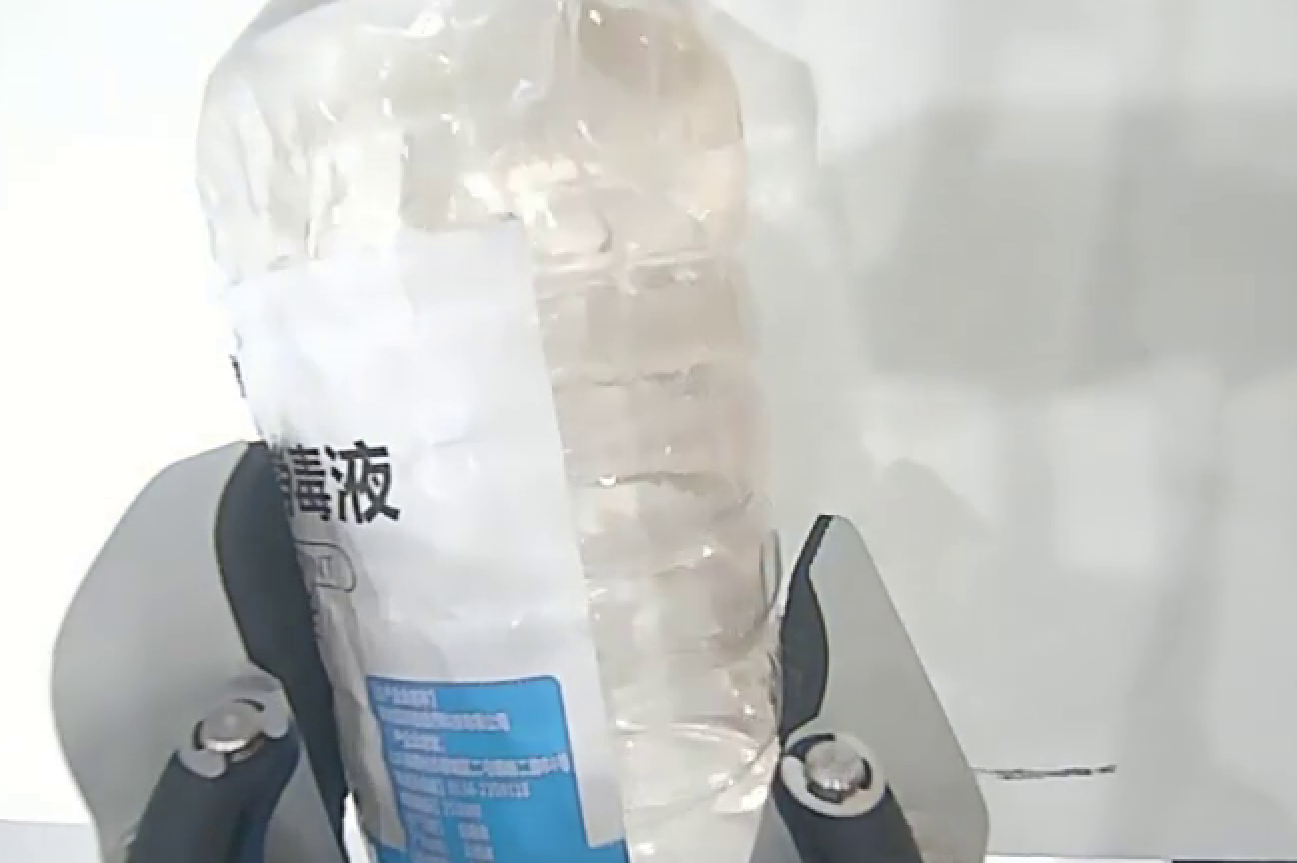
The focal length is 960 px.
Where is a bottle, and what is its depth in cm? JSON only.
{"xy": [472, 144], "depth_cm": 8.8}
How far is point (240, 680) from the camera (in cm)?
9.4
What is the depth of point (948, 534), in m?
0.158
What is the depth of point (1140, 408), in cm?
14.4
